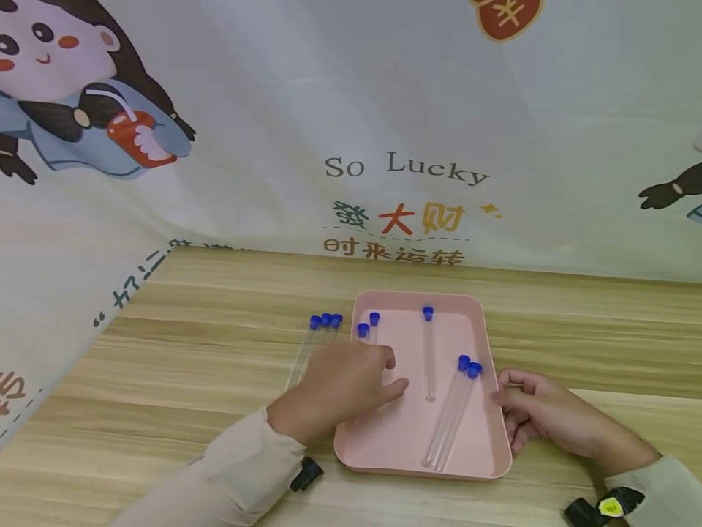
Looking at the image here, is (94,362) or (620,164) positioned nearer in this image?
(620,164)

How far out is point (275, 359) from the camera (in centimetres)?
52.6

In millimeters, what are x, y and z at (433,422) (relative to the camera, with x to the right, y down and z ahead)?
(98, 210, 445)

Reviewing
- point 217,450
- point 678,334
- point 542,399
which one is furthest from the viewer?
point 678,334

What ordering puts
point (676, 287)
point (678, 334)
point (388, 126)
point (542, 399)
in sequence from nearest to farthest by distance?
point (542, 399) → point (388, 126) → point (678, 334) → point (676, 287)

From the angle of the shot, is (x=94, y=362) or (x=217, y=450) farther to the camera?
(x=94, y=362)

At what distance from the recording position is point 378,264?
686mm

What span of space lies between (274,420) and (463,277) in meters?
0.425

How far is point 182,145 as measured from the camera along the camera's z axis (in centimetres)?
52.4

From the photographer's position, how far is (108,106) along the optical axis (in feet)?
1.551

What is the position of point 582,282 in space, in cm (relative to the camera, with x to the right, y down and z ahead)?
(39.5, 3.6, 62.0)

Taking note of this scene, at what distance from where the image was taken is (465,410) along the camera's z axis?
45.4cm

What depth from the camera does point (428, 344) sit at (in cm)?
53.0

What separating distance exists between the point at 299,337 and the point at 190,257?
0.985 feet

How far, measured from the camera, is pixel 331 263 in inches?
27.19

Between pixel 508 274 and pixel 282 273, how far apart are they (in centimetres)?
39.5

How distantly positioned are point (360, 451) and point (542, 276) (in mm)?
439

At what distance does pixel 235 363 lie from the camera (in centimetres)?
52.3

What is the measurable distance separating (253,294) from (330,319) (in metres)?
0.146

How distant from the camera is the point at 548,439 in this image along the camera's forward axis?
0.420 meters

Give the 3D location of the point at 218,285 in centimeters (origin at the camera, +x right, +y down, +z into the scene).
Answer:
(-22.1, 4.0, 64.9)

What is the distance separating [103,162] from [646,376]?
77.4 cm
